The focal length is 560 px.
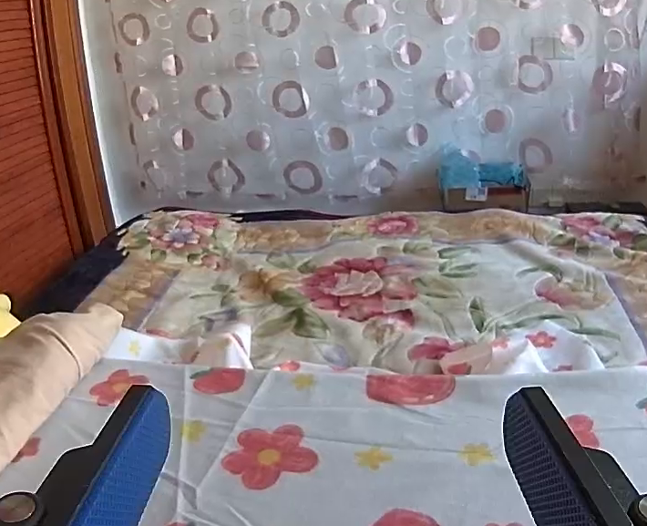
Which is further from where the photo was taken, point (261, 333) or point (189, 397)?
point (261, 333)

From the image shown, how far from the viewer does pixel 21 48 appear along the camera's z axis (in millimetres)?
1131

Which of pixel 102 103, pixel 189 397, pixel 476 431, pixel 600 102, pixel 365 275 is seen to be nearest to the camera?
pixel 476 431

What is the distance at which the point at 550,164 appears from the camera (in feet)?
6.587

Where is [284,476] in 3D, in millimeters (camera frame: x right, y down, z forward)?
(-28, 153, 385)

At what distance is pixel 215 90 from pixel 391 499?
6.595 ft

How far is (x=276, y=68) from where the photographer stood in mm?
2052

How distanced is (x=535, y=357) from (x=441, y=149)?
146.7cm

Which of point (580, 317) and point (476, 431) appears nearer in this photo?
point (476, 431)

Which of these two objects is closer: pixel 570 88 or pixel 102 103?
pixel 570 88

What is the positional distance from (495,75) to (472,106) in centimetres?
14.7

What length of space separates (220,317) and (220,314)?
0.038 feet

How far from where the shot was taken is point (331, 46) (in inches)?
78.23

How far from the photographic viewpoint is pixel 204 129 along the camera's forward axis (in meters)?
2.196

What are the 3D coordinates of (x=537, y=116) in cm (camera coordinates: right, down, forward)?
(79.5, -54.5, 195.0)

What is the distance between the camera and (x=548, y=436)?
97 millimetres

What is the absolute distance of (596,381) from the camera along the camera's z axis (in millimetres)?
430

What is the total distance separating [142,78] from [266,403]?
2.018 metres

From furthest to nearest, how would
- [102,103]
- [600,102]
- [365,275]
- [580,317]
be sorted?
1. [102,103]
2. [600,102]
3. [365,275]
4. [580,317]

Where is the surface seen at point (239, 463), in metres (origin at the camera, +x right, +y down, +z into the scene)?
(-0.063, 0.150, 0.402)

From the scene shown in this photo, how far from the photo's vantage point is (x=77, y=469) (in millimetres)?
89

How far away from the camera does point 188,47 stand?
206.7 cm

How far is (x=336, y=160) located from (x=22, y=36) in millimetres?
1297
